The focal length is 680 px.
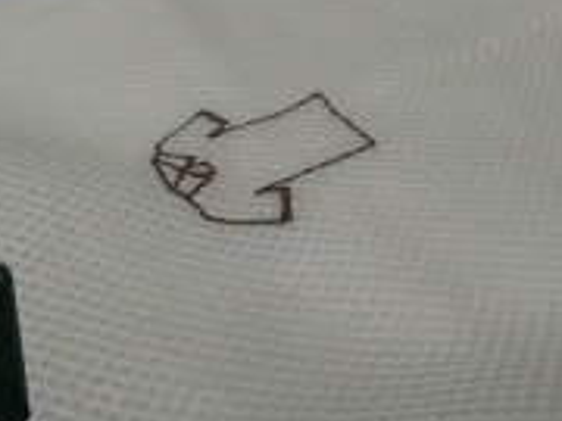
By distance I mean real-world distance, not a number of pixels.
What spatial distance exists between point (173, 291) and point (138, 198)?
38mm

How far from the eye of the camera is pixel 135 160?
218mm

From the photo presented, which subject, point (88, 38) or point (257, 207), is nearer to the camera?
point (257, 207)

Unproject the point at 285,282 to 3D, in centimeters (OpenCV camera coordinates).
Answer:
(0.1, 1.9, 18.0)

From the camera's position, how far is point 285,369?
161 millimetres

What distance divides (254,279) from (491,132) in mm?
92

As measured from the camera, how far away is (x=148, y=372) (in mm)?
162

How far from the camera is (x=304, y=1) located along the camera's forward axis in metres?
0.279

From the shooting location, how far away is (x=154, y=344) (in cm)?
16.8

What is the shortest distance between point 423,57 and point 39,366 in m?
0.165

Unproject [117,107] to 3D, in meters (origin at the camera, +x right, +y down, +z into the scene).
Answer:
(-0.057, -0.035, 0.239)

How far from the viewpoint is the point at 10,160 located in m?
0.207

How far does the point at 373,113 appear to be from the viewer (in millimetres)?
227

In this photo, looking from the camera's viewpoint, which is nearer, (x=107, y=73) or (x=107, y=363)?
(x=107, y=363)

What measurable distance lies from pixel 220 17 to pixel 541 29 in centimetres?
12.2

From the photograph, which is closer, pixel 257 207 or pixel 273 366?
pixel 273 366

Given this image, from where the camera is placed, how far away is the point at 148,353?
0.166 metres

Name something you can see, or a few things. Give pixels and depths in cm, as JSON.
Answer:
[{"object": "small brown outline drawing", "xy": [260, 160], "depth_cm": 21.5}]
